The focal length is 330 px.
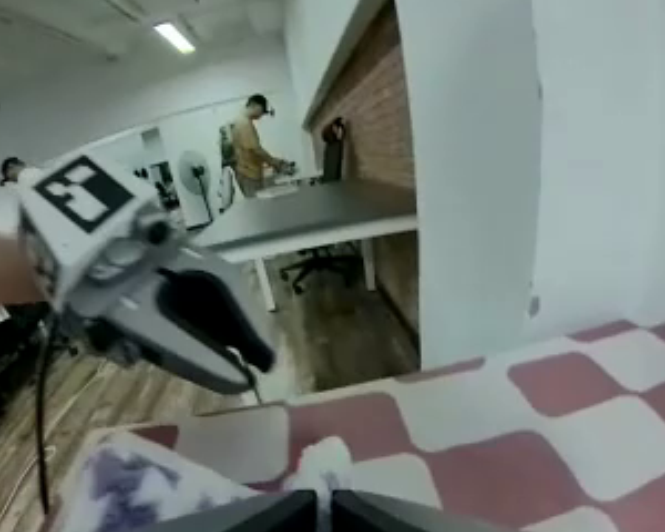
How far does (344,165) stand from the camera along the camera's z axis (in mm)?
2446

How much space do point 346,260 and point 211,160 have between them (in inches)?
119.02

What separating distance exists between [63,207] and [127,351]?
104 millimetres

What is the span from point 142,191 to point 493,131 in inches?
15.29

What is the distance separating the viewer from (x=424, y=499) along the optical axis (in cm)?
15.7

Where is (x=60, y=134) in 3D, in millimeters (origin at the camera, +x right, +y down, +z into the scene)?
(-3920, -2103, 4072)

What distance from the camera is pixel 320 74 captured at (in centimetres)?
215.6

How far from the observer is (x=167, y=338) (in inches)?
7.65

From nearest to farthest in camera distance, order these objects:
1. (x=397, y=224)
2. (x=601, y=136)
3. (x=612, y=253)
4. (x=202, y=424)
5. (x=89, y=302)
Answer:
(x=89, y=302) → (x=202, y=424) → (x=601, y=136) → (x=612, y=253) → (x=397, y=224)

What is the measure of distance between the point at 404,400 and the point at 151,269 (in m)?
0.211

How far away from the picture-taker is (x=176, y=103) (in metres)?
4.367

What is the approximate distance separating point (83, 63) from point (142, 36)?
37.17 inches

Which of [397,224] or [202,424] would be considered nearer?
[202,424]

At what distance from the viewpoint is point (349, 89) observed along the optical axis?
6.480 ft

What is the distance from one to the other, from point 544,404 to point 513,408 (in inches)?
0.98

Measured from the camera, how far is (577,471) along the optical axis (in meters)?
0.152

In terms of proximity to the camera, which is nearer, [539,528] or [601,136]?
[539,528]

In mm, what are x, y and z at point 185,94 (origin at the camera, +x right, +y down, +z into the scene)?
(-2017, -2466, 4348)

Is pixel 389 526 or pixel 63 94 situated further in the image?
pixel 63 94

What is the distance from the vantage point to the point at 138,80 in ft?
13.581

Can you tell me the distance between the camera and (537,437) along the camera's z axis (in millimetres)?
182

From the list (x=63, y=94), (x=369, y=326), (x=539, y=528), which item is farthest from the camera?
(x=63, y=94)

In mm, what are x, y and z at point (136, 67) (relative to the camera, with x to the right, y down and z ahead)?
(-2662, -2864, 4064)
